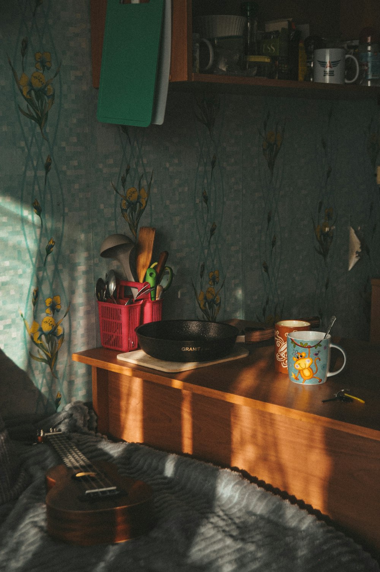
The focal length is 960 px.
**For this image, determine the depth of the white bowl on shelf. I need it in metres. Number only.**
2.26

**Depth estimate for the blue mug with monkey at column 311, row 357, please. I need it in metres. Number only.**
1.99

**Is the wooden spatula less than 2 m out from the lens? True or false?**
False.

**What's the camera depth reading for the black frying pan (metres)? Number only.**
2.16

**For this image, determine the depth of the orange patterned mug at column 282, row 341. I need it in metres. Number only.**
2.09

